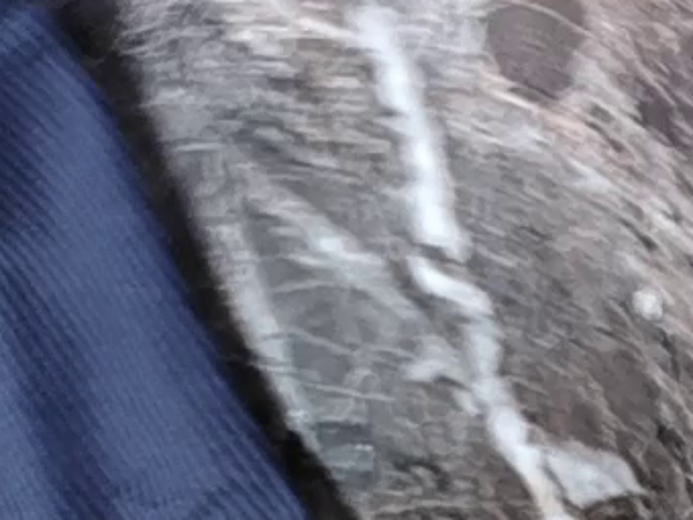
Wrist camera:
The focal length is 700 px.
Q1. If I drew a straight line from the point at (665, 339) to the point at (312, 494), how long would it be?
[1] 8.9 cm
[2] 5.4 cm
A1. [2] 5.4 cm

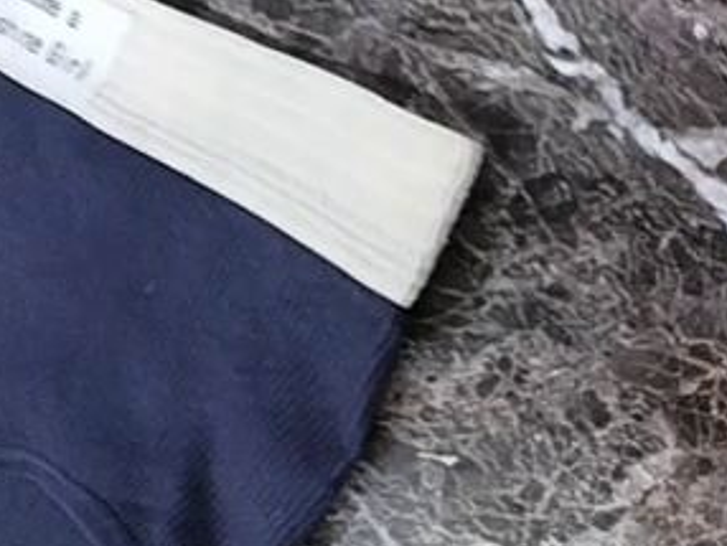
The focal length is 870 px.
Q2. If I drew a straight line from the point at (151, 232) to the point at (39, 308), how long would it be?
[1] 8.0 cm
[2] 4.0 cm
A2. [2] 4.0 cm

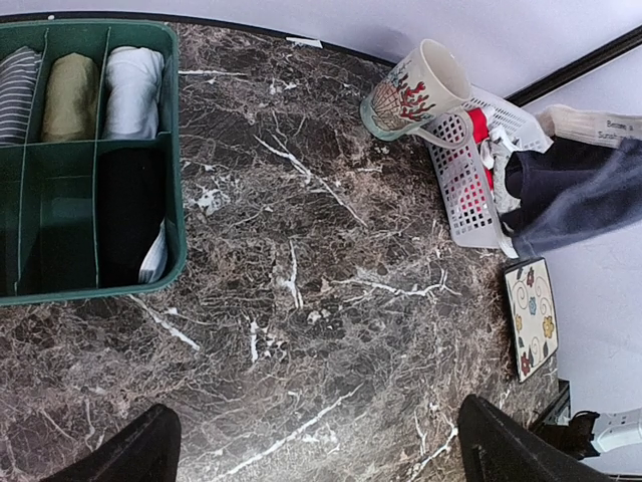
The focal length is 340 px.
Q3. If I drew a straight line from the point at (519, 54) to the point at (132, 287), how long would it be?
[1] 45.5 cm
[2] 26.9 cm
[3] 77.1 cm
A3. [3] 77.1 cm

